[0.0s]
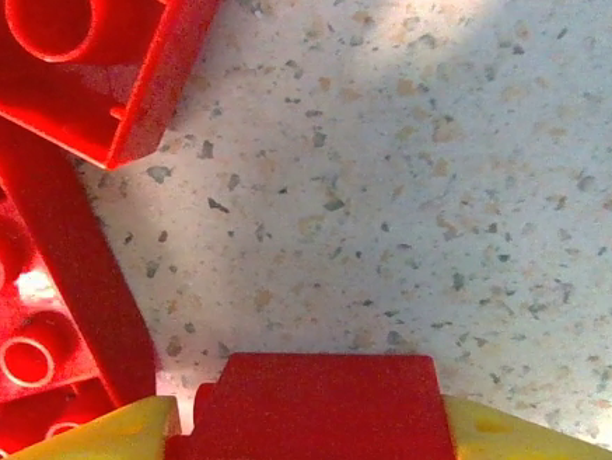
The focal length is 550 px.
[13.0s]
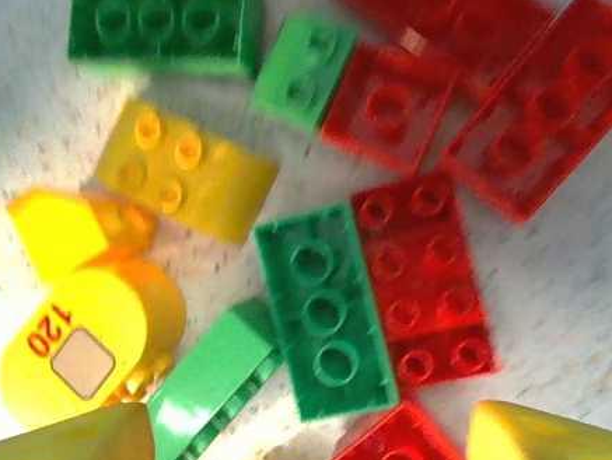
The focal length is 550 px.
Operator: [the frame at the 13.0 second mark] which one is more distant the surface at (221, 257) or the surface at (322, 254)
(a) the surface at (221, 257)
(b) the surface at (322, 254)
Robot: a
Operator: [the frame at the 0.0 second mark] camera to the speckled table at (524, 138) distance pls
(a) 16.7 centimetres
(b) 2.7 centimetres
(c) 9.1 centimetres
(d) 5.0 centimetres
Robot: c
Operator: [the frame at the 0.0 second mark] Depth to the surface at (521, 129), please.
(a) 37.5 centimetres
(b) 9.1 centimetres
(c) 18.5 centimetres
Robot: b
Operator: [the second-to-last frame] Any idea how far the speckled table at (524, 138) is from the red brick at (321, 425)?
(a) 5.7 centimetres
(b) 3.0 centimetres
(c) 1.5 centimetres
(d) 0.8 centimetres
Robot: a
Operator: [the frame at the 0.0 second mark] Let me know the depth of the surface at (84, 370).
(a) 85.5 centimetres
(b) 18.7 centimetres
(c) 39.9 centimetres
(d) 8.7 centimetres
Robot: d
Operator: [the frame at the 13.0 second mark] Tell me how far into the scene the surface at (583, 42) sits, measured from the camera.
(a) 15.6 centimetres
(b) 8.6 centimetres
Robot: a
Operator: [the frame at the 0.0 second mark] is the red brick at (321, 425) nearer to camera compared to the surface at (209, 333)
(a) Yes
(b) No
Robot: a
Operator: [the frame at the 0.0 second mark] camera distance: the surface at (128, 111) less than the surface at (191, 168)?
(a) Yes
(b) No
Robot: a
